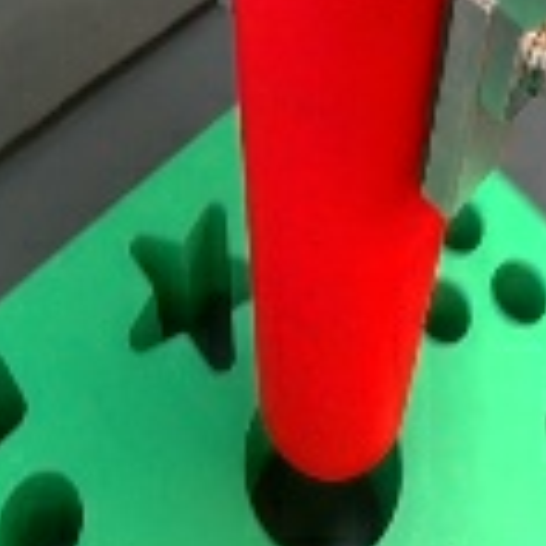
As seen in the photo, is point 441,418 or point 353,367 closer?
point 353,367

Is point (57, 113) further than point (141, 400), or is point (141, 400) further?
point (57, 113)

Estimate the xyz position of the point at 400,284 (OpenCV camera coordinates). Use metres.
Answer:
(0.027, 0.002, 0.155)

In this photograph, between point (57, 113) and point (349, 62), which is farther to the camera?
point (57, 113)

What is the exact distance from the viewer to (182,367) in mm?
255

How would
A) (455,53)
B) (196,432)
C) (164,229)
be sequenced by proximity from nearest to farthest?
(455,53)
(196,432)
(164,229)

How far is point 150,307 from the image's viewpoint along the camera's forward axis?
0.269 m

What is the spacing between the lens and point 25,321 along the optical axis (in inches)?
10.32

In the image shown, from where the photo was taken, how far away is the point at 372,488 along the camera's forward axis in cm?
28.2

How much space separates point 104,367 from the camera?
0.255 meters

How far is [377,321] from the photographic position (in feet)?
0.527

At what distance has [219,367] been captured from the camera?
31.4 cm

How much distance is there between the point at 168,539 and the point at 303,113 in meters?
0.140

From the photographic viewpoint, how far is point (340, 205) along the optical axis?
134 millimetres

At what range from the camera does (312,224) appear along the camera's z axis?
0.140 meters

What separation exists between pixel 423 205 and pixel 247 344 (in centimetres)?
12.8

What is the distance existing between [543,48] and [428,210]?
41 mm

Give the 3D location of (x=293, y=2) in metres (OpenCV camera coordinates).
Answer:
(0.003, -0.031, 0.109)

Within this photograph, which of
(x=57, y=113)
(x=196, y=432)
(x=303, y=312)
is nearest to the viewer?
(x=303, y=312)

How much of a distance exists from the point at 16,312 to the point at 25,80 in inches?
4.92

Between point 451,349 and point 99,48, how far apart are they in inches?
8.56

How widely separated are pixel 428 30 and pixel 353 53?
0.46 inches

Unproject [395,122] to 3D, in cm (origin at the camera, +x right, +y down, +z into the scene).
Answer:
(2.1, -1.9, 12.1)
